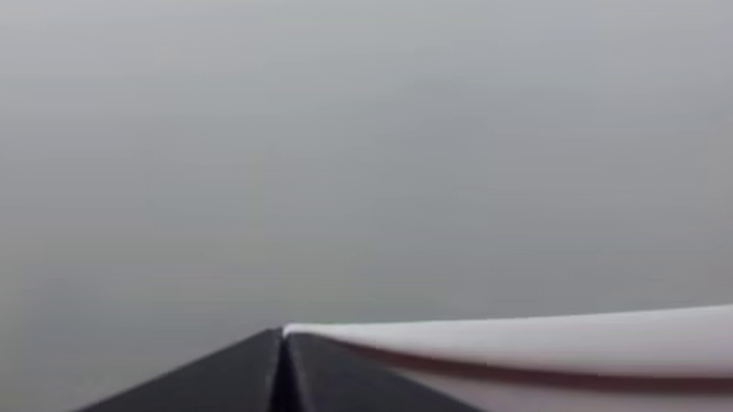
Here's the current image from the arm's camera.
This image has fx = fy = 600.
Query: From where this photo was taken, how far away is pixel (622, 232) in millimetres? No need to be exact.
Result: 603 mm
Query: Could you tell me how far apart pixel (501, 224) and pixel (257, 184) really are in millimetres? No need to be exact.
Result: 242 mm
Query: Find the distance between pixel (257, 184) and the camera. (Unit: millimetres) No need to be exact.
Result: 559 mm
